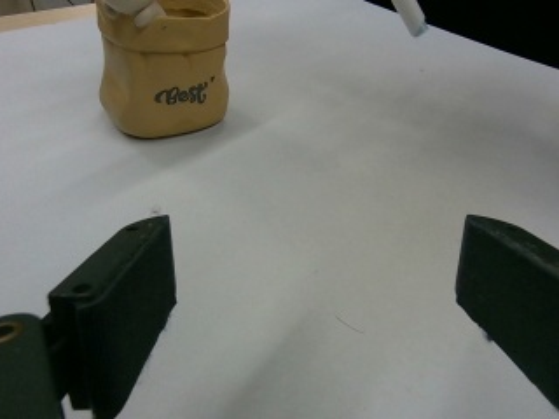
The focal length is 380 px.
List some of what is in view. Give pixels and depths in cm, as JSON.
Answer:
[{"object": "cup", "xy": [163, 77], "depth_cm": 22.5}]

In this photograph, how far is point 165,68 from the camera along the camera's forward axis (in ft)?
0.730

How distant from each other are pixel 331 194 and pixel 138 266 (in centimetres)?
17.3

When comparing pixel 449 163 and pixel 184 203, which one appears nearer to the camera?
pixel 184 203

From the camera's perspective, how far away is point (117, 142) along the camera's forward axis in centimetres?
24.9

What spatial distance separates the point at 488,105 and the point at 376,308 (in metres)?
0.281

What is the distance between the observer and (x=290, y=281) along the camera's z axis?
18.6cm

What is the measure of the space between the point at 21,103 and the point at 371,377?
0.933 feet

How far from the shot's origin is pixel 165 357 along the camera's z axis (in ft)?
0.498

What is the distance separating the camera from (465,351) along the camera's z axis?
0.169 metres

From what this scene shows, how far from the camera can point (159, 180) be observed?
0.228 metres

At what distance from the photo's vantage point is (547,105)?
1.243ft

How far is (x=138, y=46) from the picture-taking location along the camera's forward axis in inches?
8.31

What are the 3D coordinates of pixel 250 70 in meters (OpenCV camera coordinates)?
(-0.027, -0.129, 0.352)

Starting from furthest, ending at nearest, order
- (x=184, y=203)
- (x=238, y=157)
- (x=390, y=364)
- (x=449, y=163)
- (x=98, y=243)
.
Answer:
1. (x=449, y=163)
2. (x=238, y=157)
3. (x=184, y=203)
4. (x=98, y=243)
5. (x=390, y=364)

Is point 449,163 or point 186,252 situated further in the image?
point 449,163

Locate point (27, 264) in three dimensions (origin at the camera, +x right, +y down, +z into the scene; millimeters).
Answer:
(-116, 25, 175)

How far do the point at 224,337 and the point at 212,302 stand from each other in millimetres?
18
